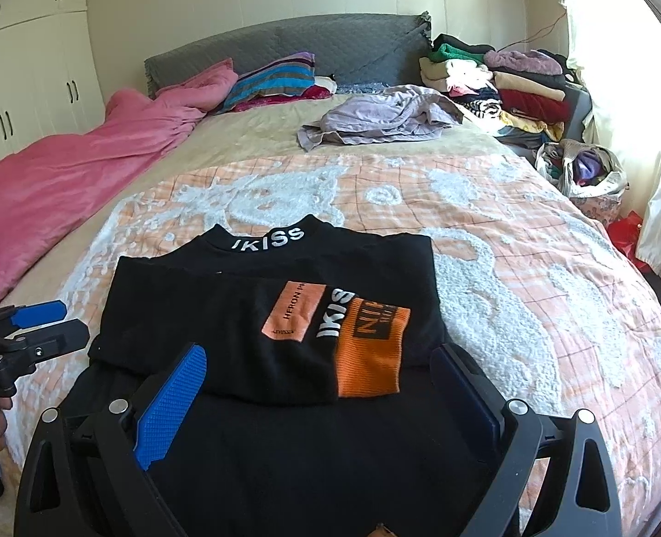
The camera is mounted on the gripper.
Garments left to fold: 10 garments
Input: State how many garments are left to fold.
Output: There are 10 garments left to fold.
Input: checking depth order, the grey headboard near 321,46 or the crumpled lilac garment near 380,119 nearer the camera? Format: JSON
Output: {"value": "crumpled lilac garment"}
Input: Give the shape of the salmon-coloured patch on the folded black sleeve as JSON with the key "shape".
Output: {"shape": "rectangular"}
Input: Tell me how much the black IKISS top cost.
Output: I can't tell what the black top cost from the photo.
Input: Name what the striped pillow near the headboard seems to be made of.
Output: Woven fabric
